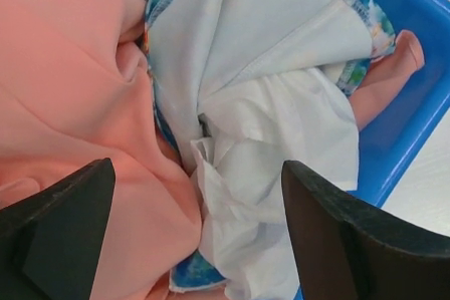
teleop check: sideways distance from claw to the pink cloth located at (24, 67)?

4 inches to the left.

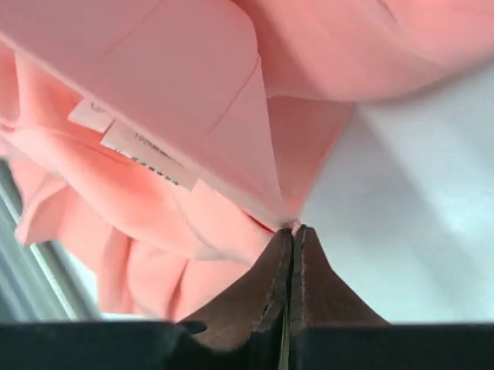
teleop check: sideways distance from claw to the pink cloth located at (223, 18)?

1 inch to the left.

